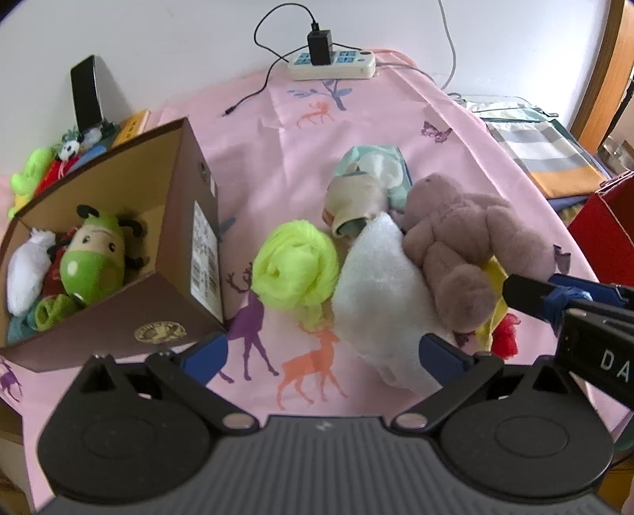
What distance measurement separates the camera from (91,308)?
0.148m

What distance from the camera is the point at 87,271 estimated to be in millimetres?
226

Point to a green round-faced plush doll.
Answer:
(93, 258)

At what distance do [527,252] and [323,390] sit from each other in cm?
17.8

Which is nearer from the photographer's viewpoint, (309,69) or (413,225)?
(413,225)

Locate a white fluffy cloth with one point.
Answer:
(377, 293)

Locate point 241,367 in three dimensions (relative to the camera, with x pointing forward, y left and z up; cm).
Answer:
(23.3, 7.2, -8.9)

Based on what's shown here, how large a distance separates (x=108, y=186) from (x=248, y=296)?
0.239 metres

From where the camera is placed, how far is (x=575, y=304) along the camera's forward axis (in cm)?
8.4

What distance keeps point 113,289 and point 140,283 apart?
0.516ft

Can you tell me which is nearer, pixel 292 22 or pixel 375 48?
pixel 292 22

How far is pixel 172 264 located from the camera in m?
0.176

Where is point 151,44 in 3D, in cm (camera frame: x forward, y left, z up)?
(39.2, 35.4, 44.2)

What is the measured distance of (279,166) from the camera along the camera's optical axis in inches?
13.82

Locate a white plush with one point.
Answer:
(28,269)

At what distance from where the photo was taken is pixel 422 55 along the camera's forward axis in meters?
0.578

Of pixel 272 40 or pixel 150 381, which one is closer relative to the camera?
pixel 150 381

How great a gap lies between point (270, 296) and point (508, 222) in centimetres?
17.9

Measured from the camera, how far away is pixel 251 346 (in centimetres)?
24.1

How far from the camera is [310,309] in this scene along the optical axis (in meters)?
0.255

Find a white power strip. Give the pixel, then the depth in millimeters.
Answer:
(333, 65), 460 millimeters

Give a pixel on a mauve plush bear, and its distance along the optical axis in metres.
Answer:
[456, 246], 0.195 metres

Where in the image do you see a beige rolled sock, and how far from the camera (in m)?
(353, 206), 0.231 m
